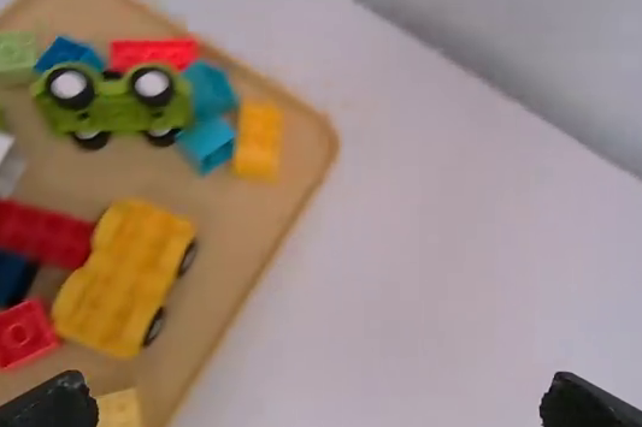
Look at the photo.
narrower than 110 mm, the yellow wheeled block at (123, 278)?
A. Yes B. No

A. Yes

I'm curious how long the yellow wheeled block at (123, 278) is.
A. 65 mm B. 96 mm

B. 96 mm

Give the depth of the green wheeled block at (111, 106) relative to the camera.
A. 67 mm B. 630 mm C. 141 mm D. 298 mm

D. 298 mm

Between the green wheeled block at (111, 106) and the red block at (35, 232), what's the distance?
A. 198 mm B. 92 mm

B. 92 mm

